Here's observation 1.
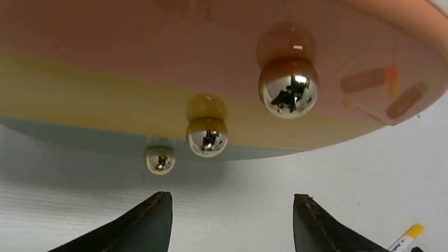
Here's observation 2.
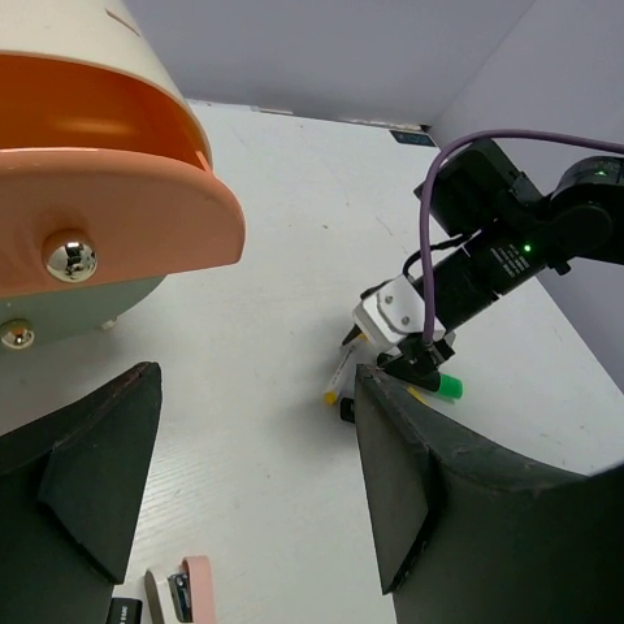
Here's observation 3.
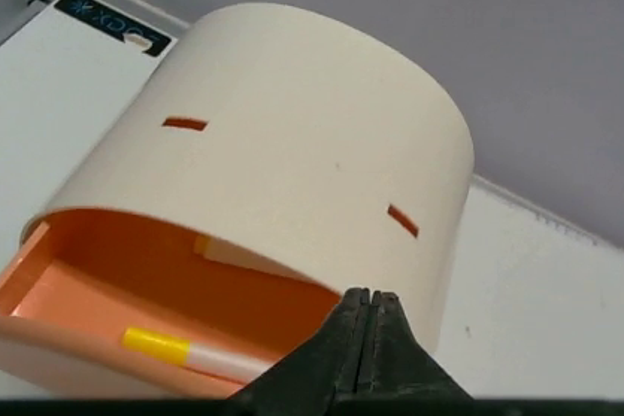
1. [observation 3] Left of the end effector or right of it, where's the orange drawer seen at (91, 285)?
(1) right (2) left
(2) left
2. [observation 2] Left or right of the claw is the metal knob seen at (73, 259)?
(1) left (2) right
(1) left
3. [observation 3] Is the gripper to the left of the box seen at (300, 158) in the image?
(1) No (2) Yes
(1) No
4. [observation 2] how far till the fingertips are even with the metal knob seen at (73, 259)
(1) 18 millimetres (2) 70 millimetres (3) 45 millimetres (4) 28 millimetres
(2) 70 millimetres
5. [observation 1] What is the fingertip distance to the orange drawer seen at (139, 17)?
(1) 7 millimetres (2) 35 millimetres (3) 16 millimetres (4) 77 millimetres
(4) 77 millimetres
